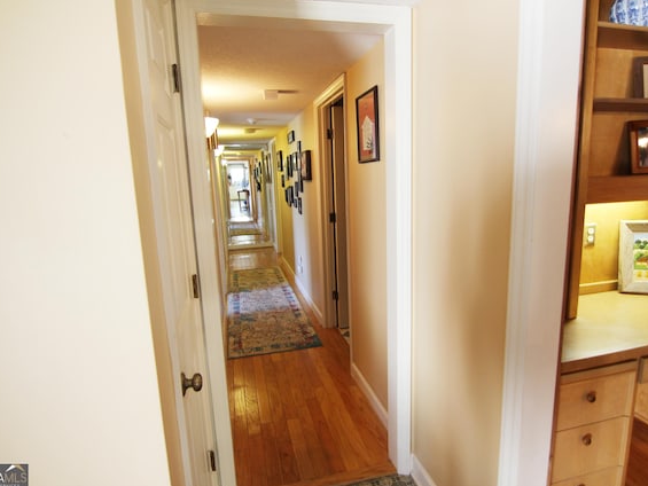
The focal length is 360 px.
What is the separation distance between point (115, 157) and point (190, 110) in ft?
2.79

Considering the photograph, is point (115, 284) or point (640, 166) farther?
point (640, 166)

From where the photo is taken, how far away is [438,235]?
1461 mm

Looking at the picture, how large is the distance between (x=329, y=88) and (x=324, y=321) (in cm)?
219

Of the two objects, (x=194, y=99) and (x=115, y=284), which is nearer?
(x=115, y=284)

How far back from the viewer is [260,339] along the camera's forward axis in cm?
346

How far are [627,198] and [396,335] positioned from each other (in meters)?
1.08

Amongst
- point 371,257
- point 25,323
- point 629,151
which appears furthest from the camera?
point 371,257

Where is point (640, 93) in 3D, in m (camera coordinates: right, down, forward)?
(1.23, -0.58, 1.40)

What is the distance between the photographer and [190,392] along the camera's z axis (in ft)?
3.73

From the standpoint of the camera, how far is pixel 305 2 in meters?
1.38

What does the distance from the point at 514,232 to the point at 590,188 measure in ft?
1.84

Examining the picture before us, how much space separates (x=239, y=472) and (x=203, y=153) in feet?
5.38

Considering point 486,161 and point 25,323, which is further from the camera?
point 486,161

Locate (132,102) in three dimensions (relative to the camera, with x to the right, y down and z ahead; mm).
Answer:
(-329, -241, 617)

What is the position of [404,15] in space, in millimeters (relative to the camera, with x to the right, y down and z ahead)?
(333, -945, 1496)

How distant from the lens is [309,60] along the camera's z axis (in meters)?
2.25

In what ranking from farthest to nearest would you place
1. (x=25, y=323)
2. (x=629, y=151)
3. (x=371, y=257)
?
(x=371, y=257), (x=629, y=151), (x=25, y=323)

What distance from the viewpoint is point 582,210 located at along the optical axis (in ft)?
4.22

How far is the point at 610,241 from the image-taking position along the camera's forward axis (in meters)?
1.78

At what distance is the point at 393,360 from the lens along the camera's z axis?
1.78m

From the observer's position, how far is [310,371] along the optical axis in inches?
113

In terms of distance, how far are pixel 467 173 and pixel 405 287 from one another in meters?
0.64
